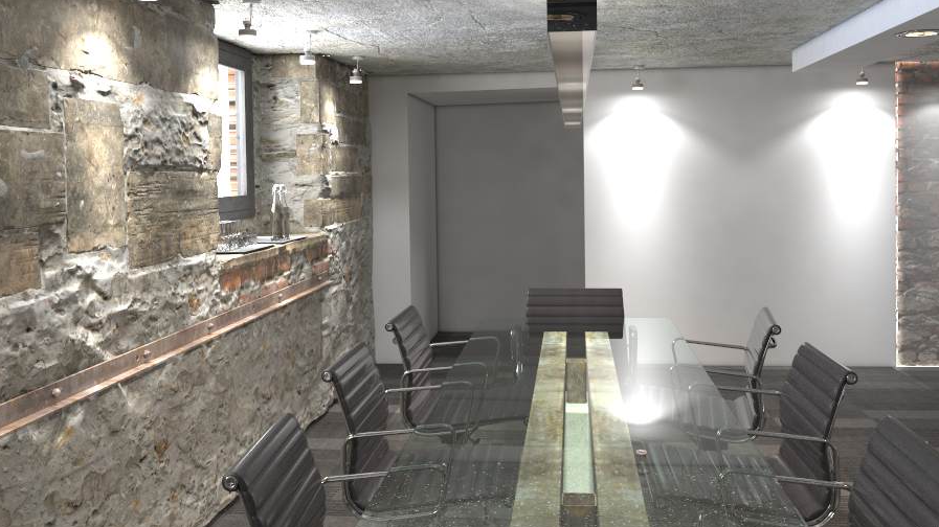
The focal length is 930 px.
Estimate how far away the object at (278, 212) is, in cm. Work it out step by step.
Endpoints: (278, 183), (278, 241)
Actual span ~ 30.4 cm
Apparent span = 241 - 183 = 58 px
Distance = focal length * actual span / apparent span = 930 * 30.4 / 58 = 487.4 cm
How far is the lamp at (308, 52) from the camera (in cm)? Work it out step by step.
Endpoints: (310, 30), (306, 65)
Actual span ~ 17.9 cm
Apparent span = sqrt((310 - 306)**2 + (65 - 30)**2) = 35 px
Distance = focal length * actual span / apparent span = 930 * 17.9 / 35 = 475.6 cm
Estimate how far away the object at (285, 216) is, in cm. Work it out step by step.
Endpoints: (283, 184), (287, 239)
Actual span ~ 29.9 cm
Apparent span = sqrt((287 - 283)**2 + (239 - 184)**2) = 55 px
Distance = focal length * actual span / apparent span = 930 * 29.9 / 55 = 505.6 cm
